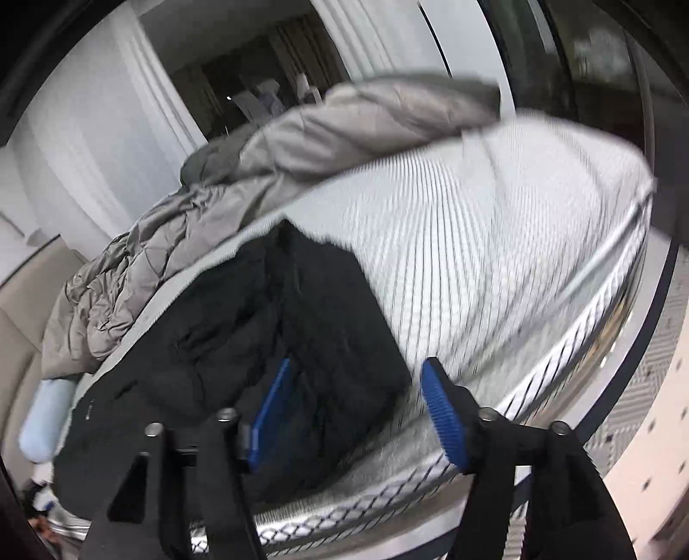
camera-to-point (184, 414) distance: 193 millimetres
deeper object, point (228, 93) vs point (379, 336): point (228, 93)
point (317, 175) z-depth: 588 millimetres
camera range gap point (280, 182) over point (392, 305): 399 millimetres
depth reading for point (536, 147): 290 millimetres
